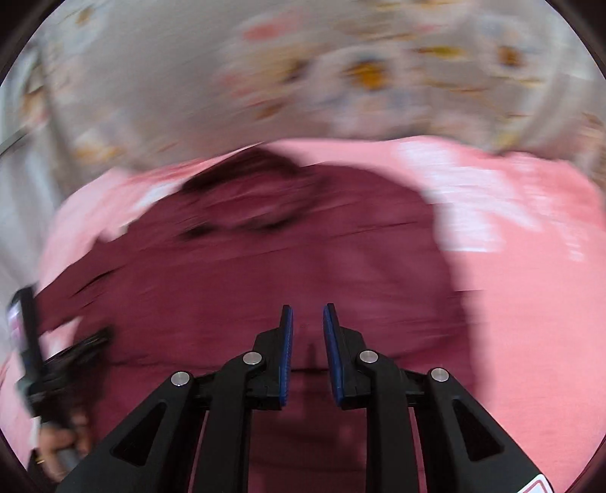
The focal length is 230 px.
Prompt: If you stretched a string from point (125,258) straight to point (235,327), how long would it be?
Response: approx. 9.6 in

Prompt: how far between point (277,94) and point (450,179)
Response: approx. 12.7 in

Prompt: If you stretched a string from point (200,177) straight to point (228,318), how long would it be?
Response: approx. 9.7 in

